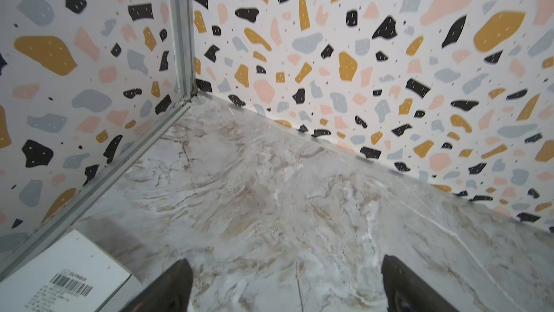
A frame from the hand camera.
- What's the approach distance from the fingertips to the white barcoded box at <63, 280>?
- 2.8 in
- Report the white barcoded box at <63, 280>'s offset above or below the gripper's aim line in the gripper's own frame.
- Down: 4.7 in
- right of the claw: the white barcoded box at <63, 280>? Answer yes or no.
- No
